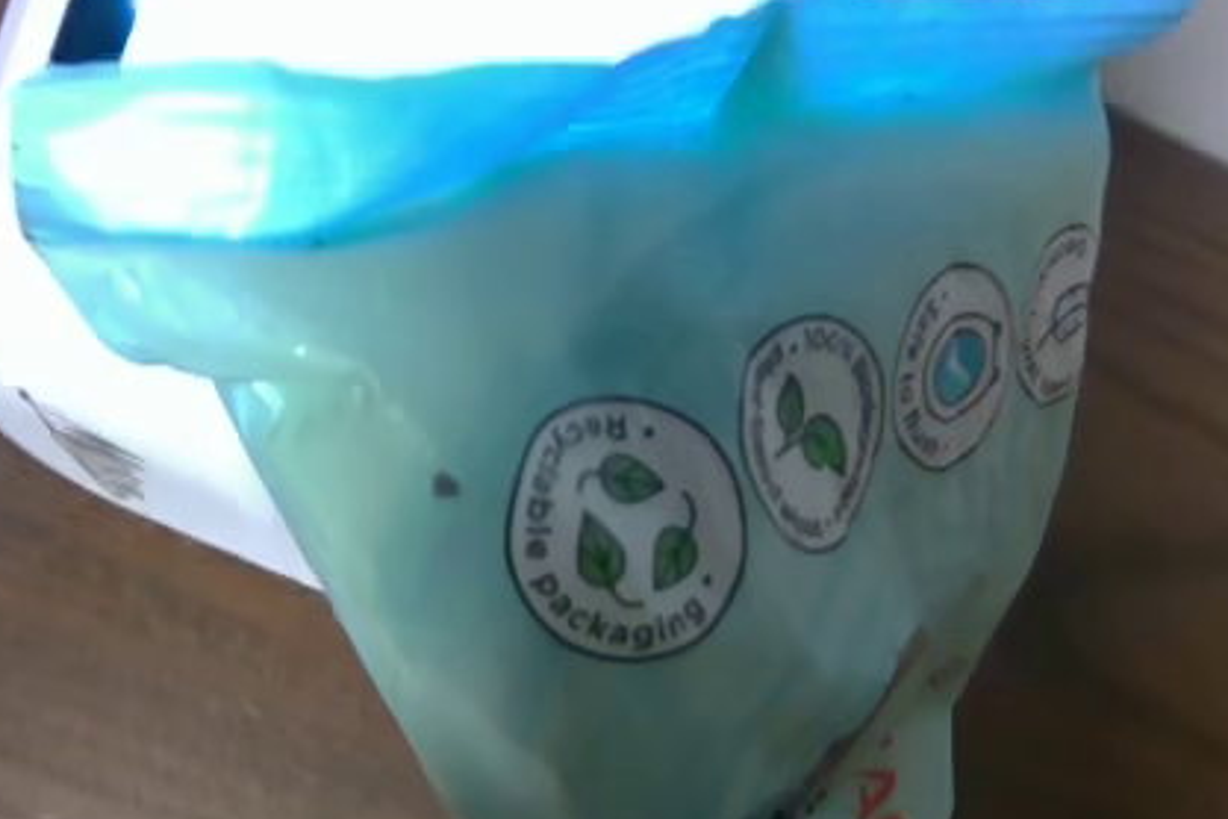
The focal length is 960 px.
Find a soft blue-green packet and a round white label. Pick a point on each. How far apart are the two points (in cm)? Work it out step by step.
Soft blue-green packet: pixel (625, 319), depth ≈ 6.8 cm
Round white label: pixel (625, 534), depth ≈ 6.8 cm
Offset in the image plane ≈ 1.5 cm
Depth offset = 6.8 − 6.8 = 0.0 cm
Distance = √(offset in the image plane² + depth offset²) = √(1.5² + 0.0²) = 1.5 cm
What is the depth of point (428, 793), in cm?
16.4
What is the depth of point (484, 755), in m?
0.067
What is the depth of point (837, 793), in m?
0.088
